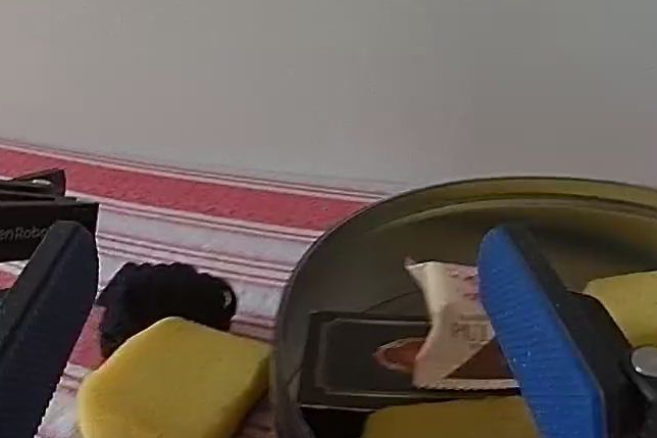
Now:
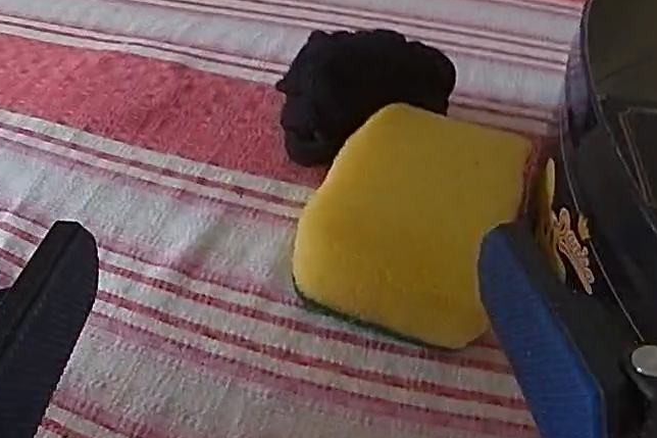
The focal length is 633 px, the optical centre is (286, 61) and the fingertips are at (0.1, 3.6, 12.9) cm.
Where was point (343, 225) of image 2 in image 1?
[112, 398]
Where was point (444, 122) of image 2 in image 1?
[206, 331]
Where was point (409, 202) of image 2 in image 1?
[161, 384]
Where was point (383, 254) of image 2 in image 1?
[142, 421]
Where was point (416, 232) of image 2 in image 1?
[168, 407]
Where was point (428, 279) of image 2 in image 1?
out of view
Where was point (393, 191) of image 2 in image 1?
[152, 377]
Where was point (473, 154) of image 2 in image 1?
[218, 353]
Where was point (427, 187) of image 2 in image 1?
[178, 375]
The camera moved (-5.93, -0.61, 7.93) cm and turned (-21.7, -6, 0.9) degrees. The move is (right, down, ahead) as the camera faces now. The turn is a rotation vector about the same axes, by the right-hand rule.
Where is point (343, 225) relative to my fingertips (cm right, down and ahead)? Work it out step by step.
Match in image 1: (112, 398)
Lens distortion: too large to triangulate
Depth by eye ≈ 17.8 cm
Right of the camera = (x - centre x) × depth / focal length = (343 - 286) × 17.8 / 633 = 1.6 cm
Down from the camera = (y - centre y) × depth / focal length = (225 - 61) × 17.8 / 633 = 4.6 cm
Offset = (right, down, depth) - fingertips = (1.6, 4.6, 17.8) - (0.1, 3.6, 12.9) = (1.5, 1.0, 4.9) cm
If I closed now, would that point be between the fingertips? no
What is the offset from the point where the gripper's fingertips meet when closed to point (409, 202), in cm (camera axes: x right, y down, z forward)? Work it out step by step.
Match in image 1: (161, 384)
Lens distortion: too large to triangulate
Depth by eye ≈ 18.3 cm
Right of the camera ≈ 3.7 cm
Down from the camera ≈ 4.2 cm
Offset = (right, down, depth) - fingertips = (3.7, 4.2, 18.3) - (0.1, 3.6, 12.9) = (3.6, 0.6, 5.4) cm
If I closed now, would that point be between the fingertips? no
